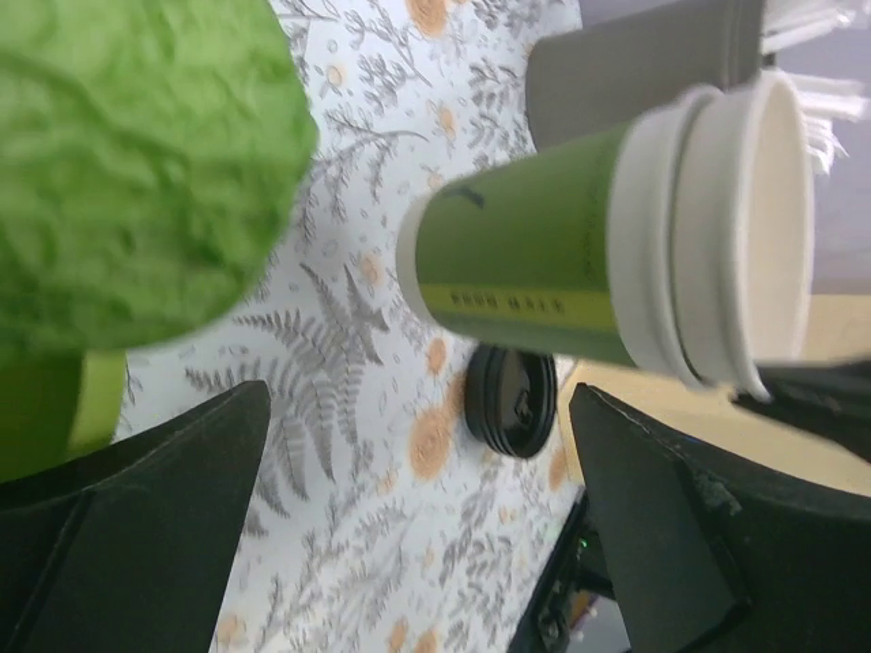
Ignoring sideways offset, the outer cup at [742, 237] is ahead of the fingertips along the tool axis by 0.8 cm.
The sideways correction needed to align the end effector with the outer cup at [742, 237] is 7.0 cm to the right.
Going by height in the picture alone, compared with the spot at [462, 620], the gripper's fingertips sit higher.
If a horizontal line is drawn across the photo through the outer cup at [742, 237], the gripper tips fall below it.
